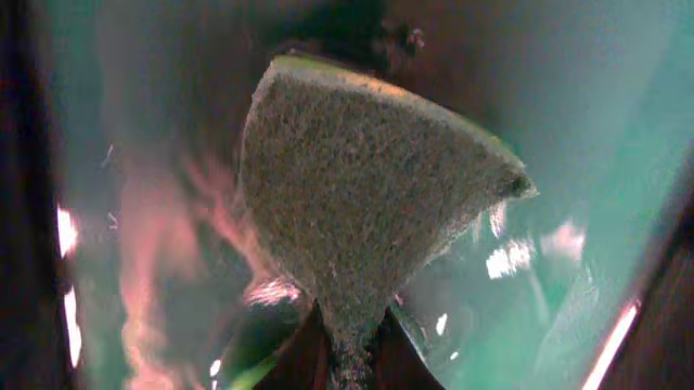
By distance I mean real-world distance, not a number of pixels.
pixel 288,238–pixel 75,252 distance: 63 millimeters
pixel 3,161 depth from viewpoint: 78 millimeters
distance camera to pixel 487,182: 78 millimeters
